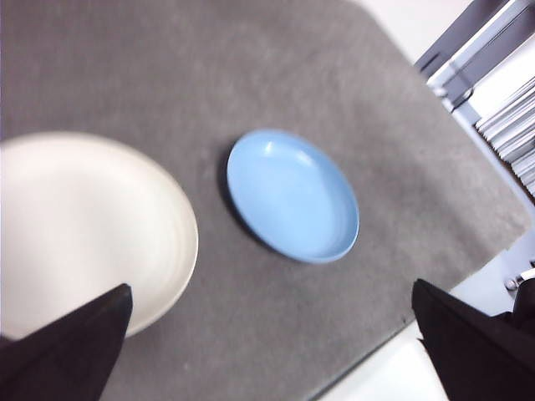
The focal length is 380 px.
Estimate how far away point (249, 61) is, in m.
0.644
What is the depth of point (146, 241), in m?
0.375
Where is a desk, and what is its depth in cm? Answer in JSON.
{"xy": [166, 68], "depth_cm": 52.7}
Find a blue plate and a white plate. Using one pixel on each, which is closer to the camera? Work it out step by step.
Blue plate: pixel (292, 195), depth ≈ 51.2 cm
White plate: pixel (84, 225), depth ≈ 35.3 cm
Comparison: 35.3 < 51.2
Answer: white plate
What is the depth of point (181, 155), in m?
0.457
